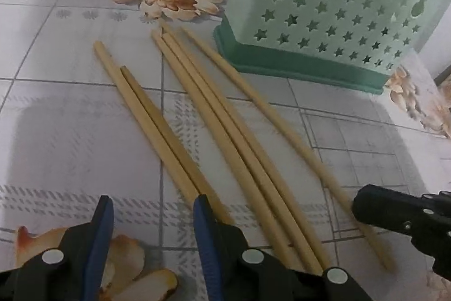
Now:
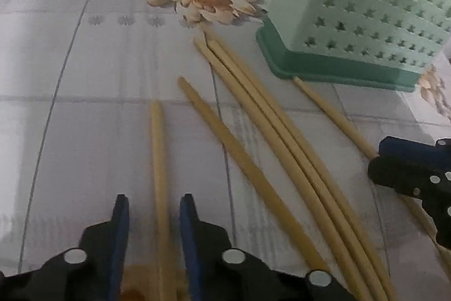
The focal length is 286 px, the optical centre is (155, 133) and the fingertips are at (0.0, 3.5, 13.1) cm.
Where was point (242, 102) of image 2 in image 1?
[187, 89]
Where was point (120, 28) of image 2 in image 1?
[84, 21]
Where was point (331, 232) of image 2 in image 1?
[268, 218]
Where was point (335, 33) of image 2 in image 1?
[286, 26]
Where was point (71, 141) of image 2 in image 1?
[23, 115]
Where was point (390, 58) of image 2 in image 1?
[351, 56]
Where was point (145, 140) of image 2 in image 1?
[88, 117]
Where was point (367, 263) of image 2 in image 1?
[309, 252]
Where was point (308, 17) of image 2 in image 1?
[256, 10]
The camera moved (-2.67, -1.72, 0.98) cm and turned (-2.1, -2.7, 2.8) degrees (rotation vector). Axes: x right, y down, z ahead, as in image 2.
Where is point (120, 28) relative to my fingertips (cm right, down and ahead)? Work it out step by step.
Same point in image 1: (84, 21)
Lens distortion: too large to triangulate
Estimated depth ≈ 20.9 cm
Right of the camera ≈ -2.7 cm
Down from the camera ≈ -8.1 cm
From the fingertips = (right, down, depth) - fingertips = (-2.7, -8.1, 20.9) - (0.0, 3.5, 13.1) = (-2.7, -11.6, 7.8) cm
Between the fingers? no
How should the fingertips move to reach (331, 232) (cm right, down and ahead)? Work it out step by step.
Same point in image 1: (268, 218)
Lens distortion: too large to triangulate
Estimated depth ≈ 12.4 cm
Right of the camera ≈ 9.4 cm
Down from the camera ≈ 5.3 cm
From the fingertips = (right, down, depth) - fingertips = (9.4, 5.3, 12.4) - (0.0, 3.5, 13.1) = (9.4, 1.8, -0.7) cm
Between the fingers? no
